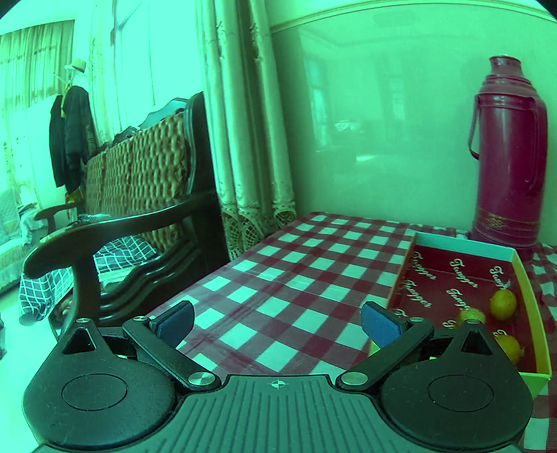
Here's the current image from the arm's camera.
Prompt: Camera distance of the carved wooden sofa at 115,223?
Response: ~505 mm

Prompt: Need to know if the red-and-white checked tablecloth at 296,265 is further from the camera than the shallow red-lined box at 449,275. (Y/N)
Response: Y

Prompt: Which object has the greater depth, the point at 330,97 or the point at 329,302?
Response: the point at 330,97

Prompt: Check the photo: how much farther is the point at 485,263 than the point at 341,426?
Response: ~244 mm

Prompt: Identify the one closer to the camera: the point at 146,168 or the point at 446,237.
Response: the point at 446,237

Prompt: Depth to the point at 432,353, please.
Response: ~79 mm

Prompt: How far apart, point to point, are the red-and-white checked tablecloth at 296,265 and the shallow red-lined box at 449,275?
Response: ~241 mm

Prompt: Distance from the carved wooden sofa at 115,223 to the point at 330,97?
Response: ~587 mm

